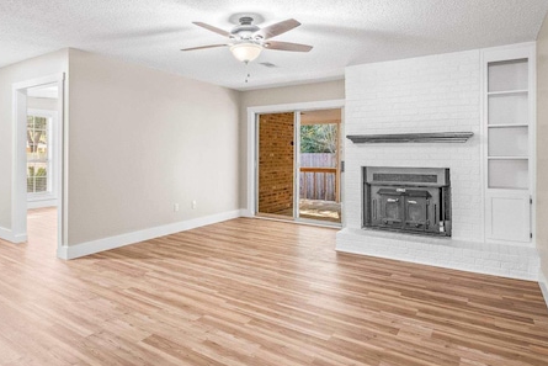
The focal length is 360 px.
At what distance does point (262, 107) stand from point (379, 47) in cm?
312

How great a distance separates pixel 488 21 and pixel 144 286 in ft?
13.7

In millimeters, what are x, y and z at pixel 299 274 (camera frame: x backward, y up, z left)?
(-4027, -962, -256)

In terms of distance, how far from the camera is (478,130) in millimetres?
4684

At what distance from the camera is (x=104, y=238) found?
4652 millimetres

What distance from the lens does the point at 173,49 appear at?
14.1ft

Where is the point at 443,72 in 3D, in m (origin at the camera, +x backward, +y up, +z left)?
(-4.80, 1.43, -2.14)

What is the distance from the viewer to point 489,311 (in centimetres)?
327

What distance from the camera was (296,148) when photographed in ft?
23.3

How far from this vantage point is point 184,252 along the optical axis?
4750mm

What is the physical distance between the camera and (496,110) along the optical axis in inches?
183

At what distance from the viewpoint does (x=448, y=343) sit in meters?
2.69

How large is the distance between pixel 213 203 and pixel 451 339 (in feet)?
15.5

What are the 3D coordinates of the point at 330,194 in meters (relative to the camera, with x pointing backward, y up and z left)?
(-9.70, -0.26, -1.42)

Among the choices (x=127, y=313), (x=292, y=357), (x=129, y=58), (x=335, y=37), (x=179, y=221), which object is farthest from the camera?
(x=179, y=221)

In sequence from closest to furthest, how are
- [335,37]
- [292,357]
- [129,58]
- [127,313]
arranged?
[292,357]
[127,313]
[335,37]
[129,58]

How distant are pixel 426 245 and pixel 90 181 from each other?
13.8 ft

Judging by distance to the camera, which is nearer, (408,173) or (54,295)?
(54,295)

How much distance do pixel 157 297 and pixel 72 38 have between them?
2934 mm

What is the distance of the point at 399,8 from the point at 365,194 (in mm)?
2610

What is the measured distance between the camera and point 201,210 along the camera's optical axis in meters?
6.46

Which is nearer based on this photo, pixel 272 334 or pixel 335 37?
pixel 272 334

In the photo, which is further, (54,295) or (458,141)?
(458,141)
